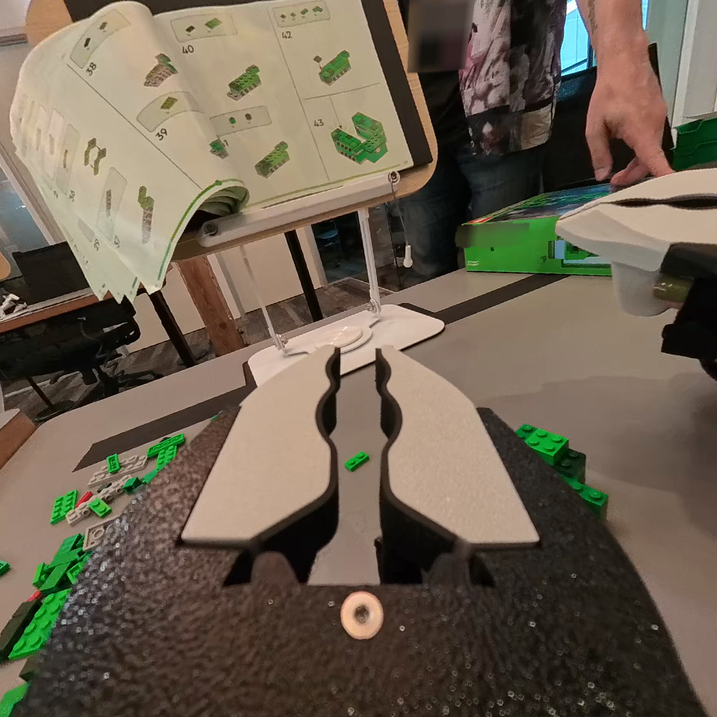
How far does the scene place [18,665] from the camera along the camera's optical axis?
0.550 ft

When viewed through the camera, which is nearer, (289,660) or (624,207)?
(289,660)

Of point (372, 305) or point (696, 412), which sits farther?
point (372, 305)

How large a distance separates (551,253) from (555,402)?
303mm

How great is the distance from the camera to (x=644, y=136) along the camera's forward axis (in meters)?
0.458

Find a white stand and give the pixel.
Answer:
[348, 340]

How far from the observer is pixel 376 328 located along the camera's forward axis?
0.455m

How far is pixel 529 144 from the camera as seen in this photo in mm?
806

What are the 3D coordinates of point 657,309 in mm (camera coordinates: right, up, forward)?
(157, 25, 184)

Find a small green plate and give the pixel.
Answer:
(356, 461)

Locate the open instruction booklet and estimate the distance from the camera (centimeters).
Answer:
(235, 102), 33.3 centimeters

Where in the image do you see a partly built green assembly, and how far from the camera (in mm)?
[547, 441], 180 mm

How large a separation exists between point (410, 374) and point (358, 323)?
37.8 cm

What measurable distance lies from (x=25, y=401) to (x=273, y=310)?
7.275ft

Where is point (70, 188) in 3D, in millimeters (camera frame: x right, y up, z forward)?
(-249, 146, 307)

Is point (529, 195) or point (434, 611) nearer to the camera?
point (434, 611)

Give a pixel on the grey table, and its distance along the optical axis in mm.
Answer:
[526,385], 272 mm

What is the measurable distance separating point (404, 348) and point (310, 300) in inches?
49.32

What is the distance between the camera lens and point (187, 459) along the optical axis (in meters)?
0.078

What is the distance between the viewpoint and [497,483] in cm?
7.3

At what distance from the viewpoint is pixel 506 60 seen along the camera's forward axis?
702 mm

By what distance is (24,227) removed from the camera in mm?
2940
